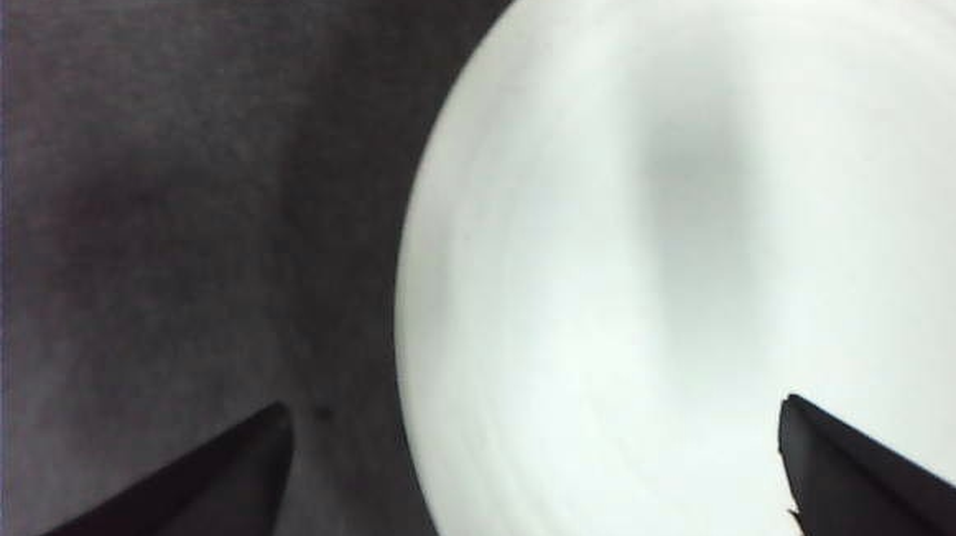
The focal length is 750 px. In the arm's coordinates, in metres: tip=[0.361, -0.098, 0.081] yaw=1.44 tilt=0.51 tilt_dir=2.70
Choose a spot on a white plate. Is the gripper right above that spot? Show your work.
White plate: pixel (736, 170)
Spot straight below the gripper: (508, 396)
Offset right in the image ≈ 0.059 m
Offset up in the image ≈ 0.056 m
Image right, in the arm's axes = (cos(yaw), sin(yaw)) = (cos(1.44), sin(1.44)) = (0.130, 0.991)
Image up, in the arm's axes = (-sin(yaw), cos(yaw)) = (-0.991, 0.130)
Move = offset right * image right + offset up * image up = 0.059 * (0.130, 0.991) + 0.056 * (-0.991, 0.130) = (-0.048, 0.066) m
Target = tip + move = (0.361, -0.098) + (-0.048, 0.066) = (0.313, -0.032) m
Length of the move = sqrt((-0.048)^2 + 0.066^2) = 0.082 m
Lined up (within 0.02 m)? 0.082 >= 0.02, so no
